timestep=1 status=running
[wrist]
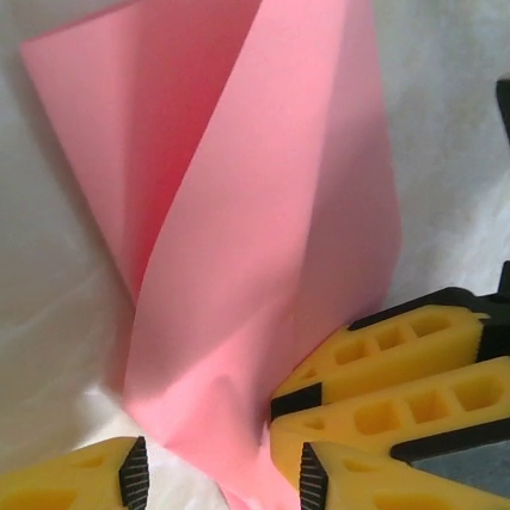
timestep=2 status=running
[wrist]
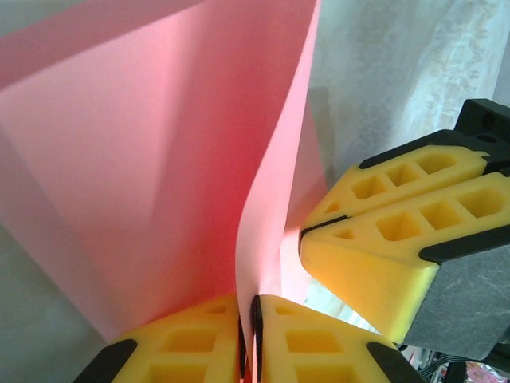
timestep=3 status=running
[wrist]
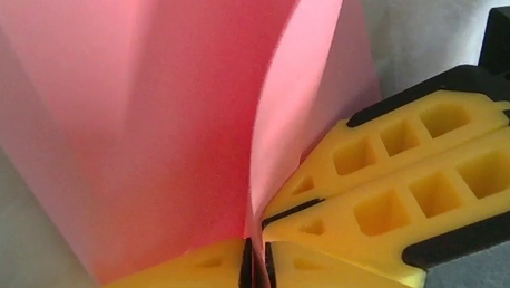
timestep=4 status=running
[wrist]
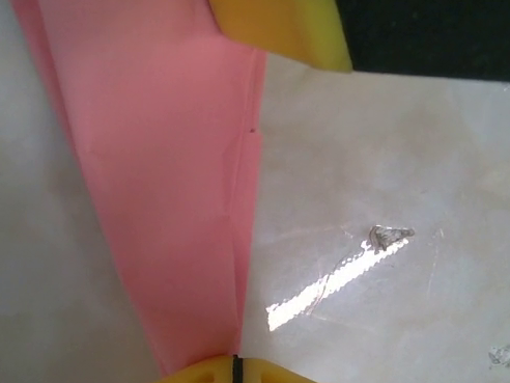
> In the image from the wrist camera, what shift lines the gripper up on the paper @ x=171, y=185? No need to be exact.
The end effector points straight at the paper @ x=171, y=185 after shifting 0.01 m left and 0.04 m up.
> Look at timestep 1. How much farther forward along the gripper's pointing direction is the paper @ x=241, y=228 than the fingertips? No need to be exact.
The approach depth from the fingertips to the paper @ x=241, y=228 is about 0.04 m.
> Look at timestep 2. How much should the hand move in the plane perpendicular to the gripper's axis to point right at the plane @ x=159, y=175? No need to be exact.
In the wrist camera view, aligning the jaws with the plane @ x=159, y=175 takes a move of 0.02 m left and 0.05 m up.
